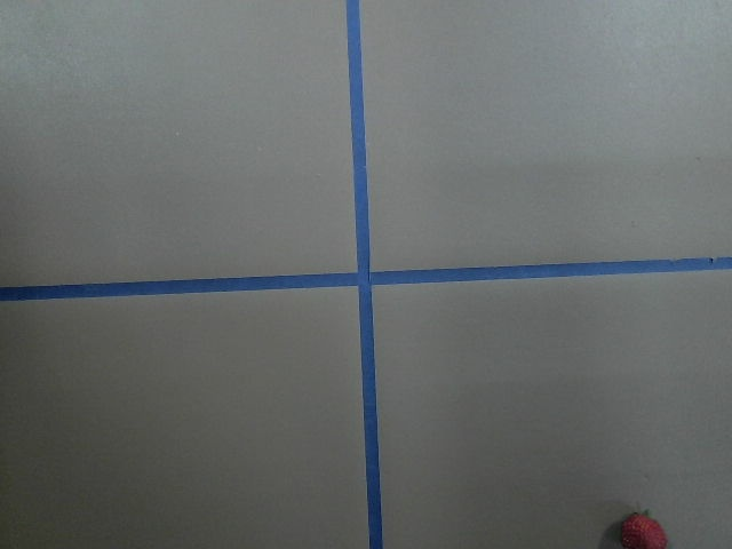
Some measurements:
**Quick one: depth of the spot at pixel (316, 22)?**
The camera is 40.3 cm from the spot at pixel (316, 22).

**the camera and the spot at pixel (34, 162) less than 16 cm apart? Yes or no?**
No.

**I want to know how far the spot at pixel (79, 268) is from the camera.**
Maybe 39.8 cm.

